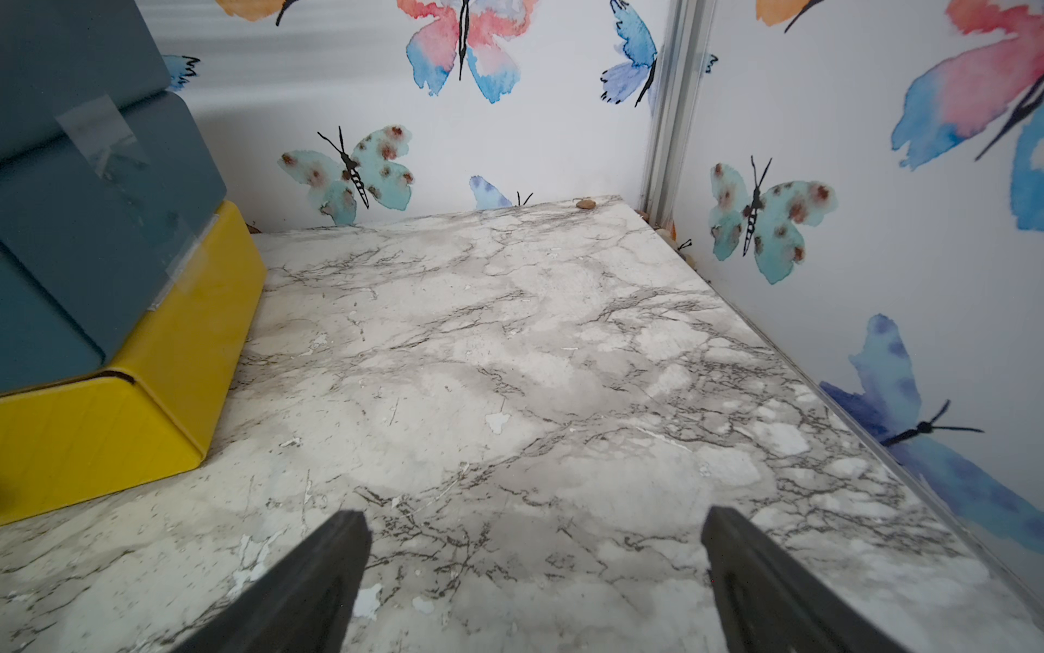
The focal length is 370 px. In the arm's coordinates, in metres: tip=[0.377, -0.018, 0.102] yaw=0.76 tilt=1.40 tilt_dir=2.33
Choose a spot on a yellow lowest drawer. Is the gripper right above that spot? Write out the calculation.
Yellow lowest drawer: at (99, 433)
Going straight down, the gripper lands at: (528, 651)
Gap right in the picture ≈ -0.205 m
Gap up in the picture ≈ 0.064 m
Picture right, in the arm's axes = (cos(yaw), sin(yaw)) = (cos(0.76), sin(0.76)) = (0.725, 0.689)
Picture up, in the arm's axes = (-sin(yaw), cos(yaw)) = (-0.689, 0.725)
Move = gap right × picture right + gap up × picture up = -0.205 × (0.725, 0.689) + 0.064 × (-0.689, 0.725) = (-0.193, -0.095) m
Target = tip + move = (0.377, -0.018) + (-0.193, -0.095) = (0.184, -0.113) m
Distance to move = √((-0.193)² + (-0.095)²) = 0.215 m
Lined up (within 0.02 m)? 0.215 ≥ 0.02, so no
